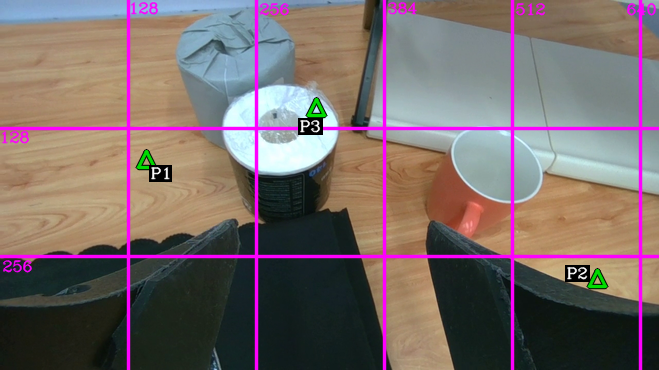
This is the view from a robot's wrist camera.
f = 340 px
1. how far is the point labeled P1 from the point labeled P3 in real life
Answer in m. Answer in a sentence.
My estimate is 0.225 m.
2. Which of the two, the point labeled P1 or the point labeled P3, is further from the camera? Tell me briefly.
Probably the point labeled P1.
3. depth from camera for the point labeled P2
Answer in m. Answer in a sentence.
I'd estimate 0.354 m.
